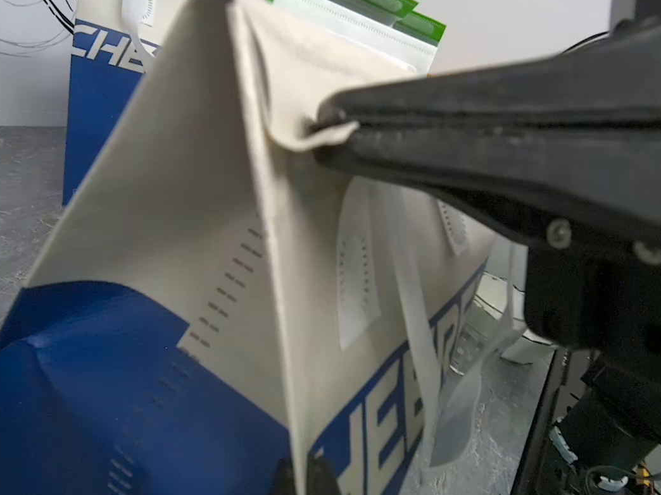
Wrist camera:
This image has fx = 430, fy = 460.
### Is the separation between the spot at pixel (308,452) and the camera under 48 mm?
no

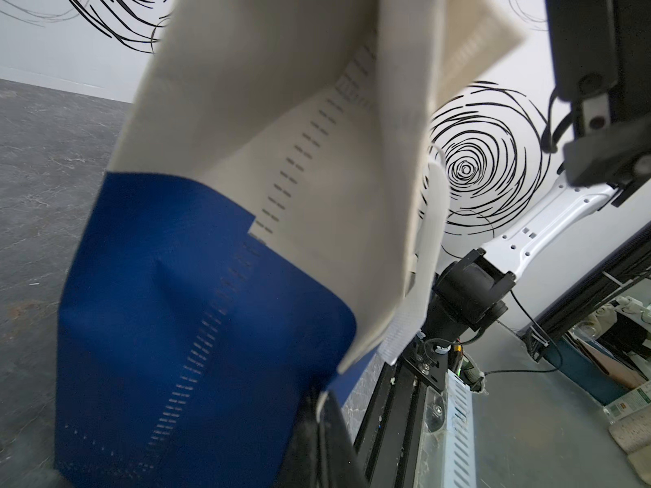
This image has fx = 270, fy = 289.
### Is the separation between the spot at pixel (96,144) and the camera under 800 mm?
yes

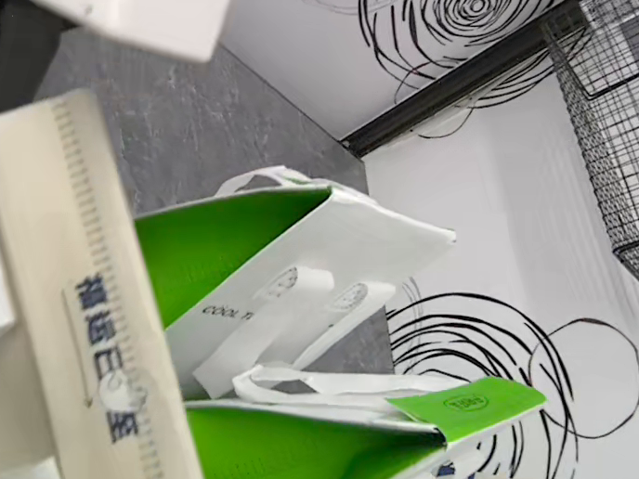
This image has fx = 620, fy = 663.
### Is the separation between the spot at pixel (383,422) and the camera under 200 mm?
no

